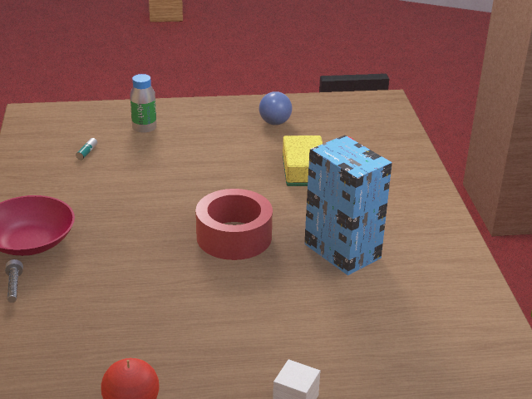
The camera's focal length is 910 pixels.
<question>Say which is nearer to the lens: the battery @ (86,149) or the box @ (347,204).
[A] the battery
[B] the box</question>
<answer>[B]</answer>
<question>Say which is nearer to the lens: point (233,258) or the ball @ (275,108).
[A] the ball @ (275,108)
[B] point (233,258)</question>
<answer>[B]</answer>
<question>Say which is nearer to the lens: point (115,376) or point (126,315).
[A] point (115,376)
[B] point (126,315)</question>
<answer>[A]</answer>
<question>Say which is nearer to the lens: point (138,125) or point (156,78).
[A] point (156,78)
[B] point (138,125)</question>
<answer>[B]</answer>
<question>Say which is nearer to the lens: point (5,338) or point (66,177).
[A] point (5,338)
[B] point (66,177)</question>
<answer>[A]</answer>
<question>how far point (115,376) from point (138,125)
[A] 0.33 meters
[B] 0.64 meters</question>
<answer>[B]</answer>
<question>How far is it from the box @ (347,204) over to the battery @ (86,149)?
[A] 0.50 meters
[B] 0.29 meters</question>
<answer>[A]</answer>
